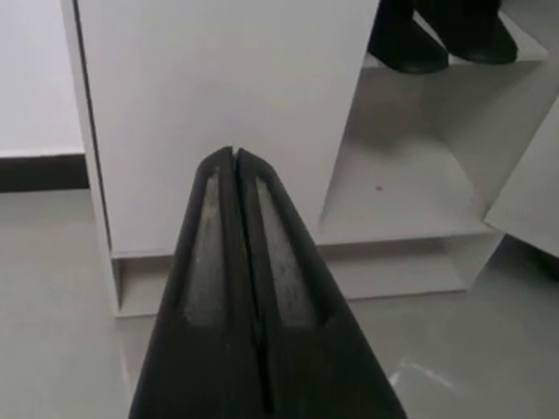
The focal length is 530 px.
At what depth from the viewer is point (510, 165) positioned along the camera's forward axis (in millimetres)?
585

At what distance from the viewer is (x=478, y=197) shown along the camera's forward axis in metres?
0.641

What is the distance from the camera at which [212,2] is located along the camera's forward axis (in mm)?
352

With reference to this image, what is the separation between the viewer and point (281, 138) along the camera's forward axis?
452 millimetres

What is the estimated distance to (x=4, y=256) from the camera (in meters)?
0.630

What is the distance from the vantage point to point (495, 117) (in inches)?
23.92

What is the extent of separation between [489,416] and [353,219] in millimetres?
258

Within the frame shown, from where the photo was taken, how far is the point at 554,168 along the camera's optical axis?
0.537 m

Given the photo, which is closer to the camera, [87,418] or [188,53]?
[188,53]

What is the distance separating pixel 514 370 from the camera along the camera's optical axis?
665mm

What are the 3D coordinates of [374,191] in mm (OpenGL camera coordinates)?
(107, 22, -641)

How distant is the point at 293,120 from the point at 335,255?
0.306 m

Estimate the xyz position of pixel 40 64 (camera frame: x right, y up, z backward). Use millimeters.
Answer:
(-287, 175, -587)

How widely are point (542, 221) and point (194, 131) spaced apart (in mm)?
374

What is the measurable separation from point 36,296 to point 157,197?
0.859 ft

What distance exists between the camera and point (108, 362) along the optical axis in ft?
1.887

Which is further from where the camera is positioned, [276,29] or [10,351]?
[10,351]

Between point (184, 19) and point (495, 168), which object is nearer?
point (184, 19)

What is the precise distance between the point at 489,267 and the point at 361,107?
0.276 m

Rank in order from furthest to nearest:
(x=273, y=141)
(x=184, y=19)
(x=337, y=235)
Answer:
(x=337, y=235), (x=273, y=141), (x=184, y=19)

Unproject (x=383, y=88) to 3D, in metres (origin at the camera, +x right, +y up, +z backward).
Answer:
(0.139, 0.168, -0.748)

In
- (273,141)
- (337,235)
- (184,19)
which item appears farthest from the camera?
(337,235)

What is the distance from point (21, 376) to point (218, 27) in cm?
43.6
